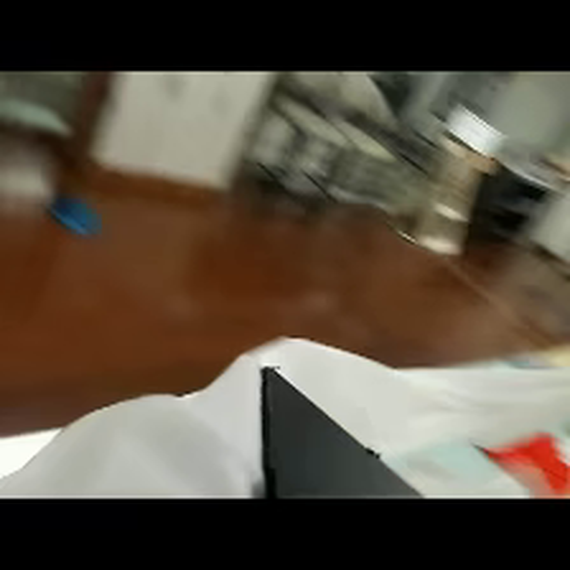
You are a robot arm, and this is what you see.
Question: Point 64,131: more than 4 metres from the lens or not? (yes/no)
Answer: no

